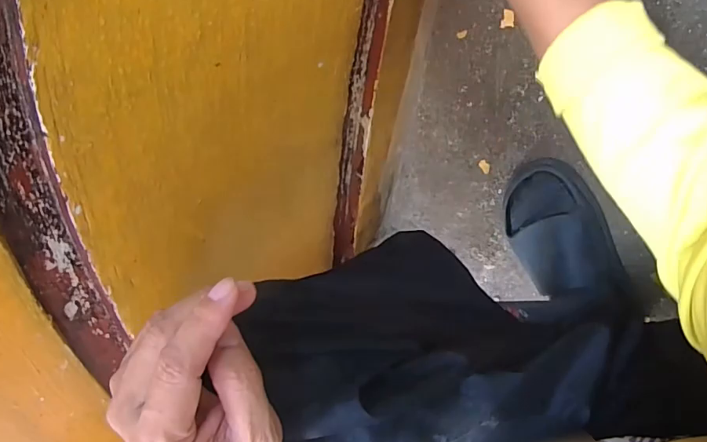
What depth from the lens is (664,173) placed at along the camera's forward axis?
22.1 centimetres

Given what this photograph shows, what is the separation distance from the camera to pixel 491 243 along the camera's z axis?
0.584m

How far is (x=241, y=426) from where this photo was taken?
7.90 inches

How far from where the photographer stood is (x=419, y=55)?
0.483 metres

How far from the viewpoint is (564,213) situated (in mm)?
460

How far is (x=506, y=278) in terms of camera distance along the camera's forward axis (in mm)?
601

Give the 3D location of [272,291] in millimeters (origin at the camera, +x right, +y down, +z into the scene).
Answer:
(-59, 50, 342)

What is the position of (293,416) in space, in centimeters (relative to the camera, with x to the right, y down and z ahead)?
(-3.9, 11.0, 25.9)

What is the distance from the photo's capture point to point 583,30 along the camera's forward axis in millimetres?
237

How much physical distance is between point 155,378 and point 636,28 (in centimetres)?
29.8

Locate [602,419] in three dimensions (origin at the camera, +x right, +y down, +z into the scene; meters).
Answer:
(0.172, 0.155, 0.305)

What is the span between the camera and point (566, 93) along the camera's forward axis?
26.4 centimetres

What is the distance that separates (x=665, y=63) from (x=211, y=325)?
260 millimetres

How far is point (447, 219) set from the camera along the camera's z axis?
1.988 ft
